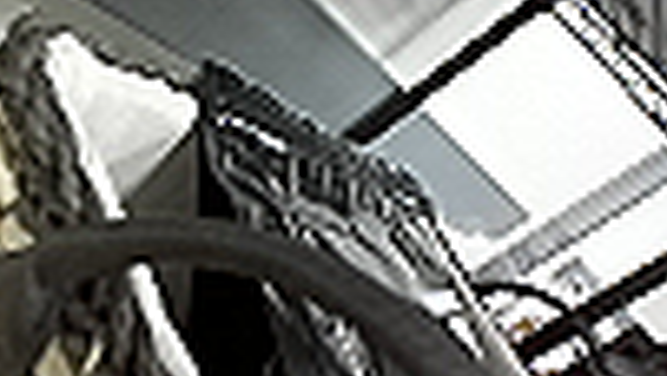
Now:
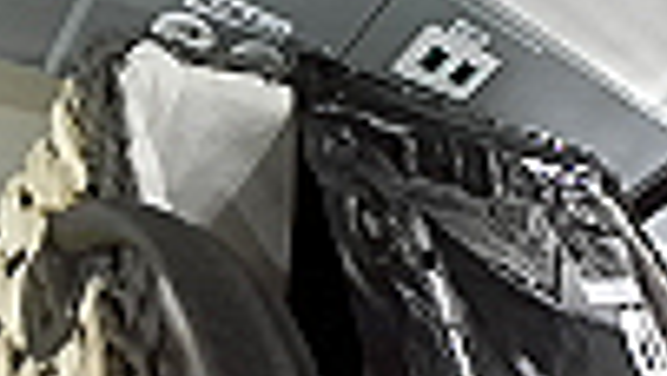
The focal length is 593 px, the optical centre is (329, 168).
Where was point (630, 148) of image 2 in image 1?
[349, 79]
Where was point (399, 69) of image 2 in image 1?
out of view
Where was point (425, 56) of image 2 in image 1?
out of view
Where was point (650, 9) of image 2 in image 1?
out of view
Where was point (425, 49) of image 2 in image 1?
out of view
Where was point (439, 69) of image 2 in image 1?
out of view
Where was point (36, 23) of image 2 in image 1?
out of view
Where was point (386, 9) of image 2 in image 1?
out of view
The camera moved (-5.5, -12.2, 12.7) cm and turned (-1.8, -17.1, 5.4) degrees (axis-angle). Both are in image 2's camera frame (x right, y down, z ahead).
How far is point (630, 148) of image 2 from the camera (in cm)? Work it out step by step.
In image 1: (349, 79)
Lens distortion: small
Without the rotation = (349, 79) rotated by (1.8, 17.1, -5.4) degrees = (524, 44)
Disparity in x = 524 - 630 = -106 px
Pixels from centre = 524 - 329 = 195 px
Depth = (focal length * move right - pixels from centre * move ahead) / disparity = (593 * (-5.5) - 195 * 12.7) / (-106) = (-3261.5 - 2476.5) / (-106) = -5738 / (-106) = 54.1 cm
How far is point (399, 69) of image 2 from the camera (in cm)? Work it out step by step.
In image 1: out of view, so can't triangulate
Estimated depth: about 33.8 cm
